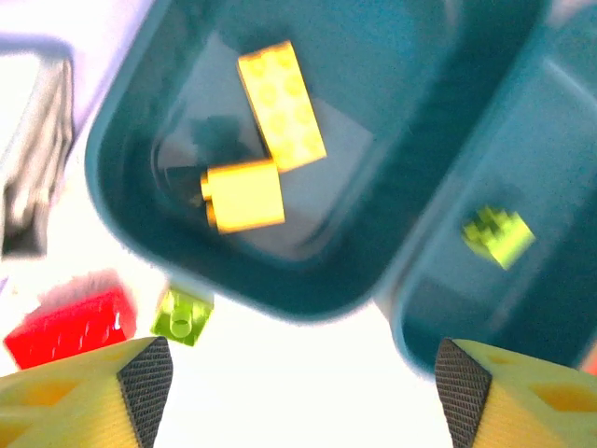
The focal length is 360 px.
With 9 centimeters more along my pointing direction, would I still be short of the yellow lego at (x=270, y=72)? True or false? true
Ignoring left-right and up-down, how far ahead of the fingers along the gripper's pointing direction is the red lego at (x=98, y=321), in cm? 9.3 centimeters
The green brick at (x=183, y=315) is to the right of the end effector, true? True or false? false
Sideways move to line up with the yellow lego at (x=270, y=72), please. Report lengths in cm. left 1.9 centimeters
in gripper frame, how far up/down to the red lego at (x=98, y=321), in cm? down 7.5 centimeters
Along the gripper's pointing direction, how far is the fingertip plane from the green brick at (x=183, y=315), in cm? 10.6 centimeters
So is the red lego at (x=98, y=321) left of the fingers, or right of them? left
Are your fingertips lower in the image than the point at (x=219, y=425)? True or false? false
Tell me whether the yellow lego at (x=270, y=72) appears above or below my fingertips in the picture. above
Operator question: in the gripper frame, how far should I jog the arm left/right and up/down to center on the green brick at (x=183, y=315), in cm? left 7.5 centimeters / down 8.0 centimeters
